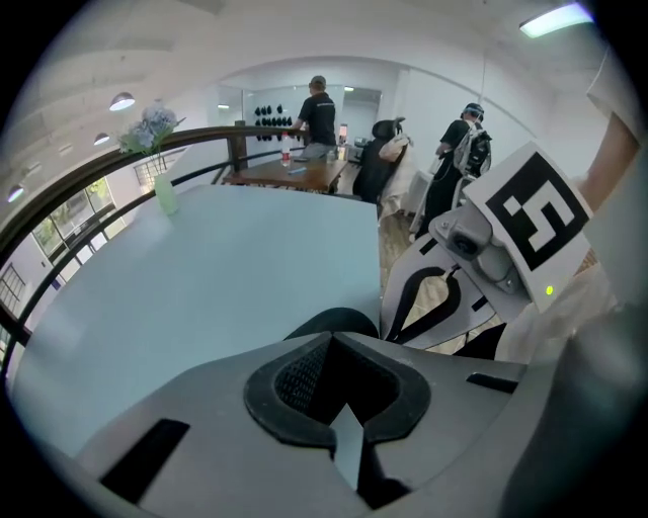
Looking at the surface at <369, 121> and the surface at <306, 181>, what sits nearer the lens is the surface at <306, 181>.
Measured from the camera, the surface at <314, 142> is 148.6 centimetres away.
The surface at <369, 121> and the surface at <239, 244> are 546.2 centimetres apart.
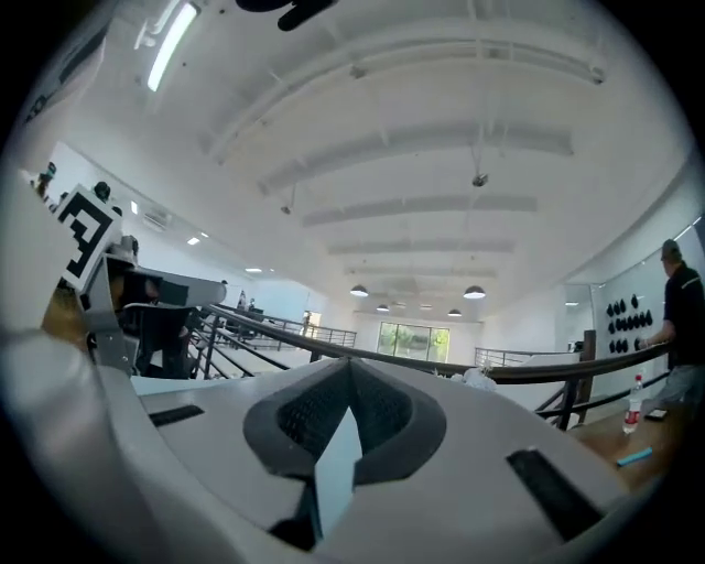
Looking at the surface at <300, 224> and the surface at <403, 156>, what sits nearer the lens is the surface at <403, 156>.
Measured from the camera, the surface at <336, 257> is 515.5 centimetres away.
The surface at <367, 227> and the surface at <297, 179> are 187.0 centimetres apart.
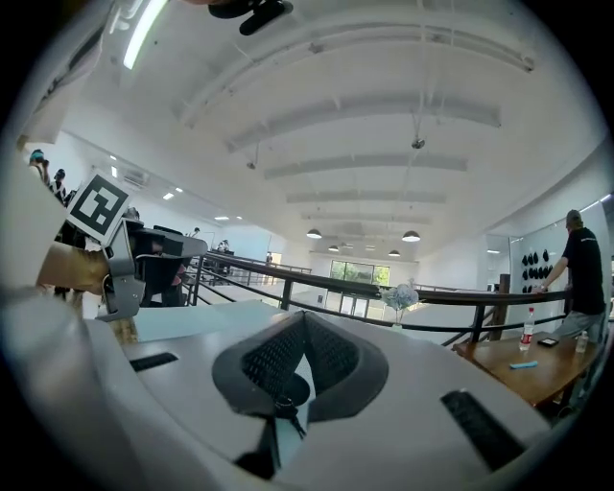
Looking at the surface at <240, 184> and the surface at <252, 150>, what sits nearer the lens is the surface at <252, 150>.
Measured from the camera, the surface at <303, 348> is 9.6 centimetres away.
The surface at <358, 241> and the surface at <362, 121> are 483.9 centimetres apart.
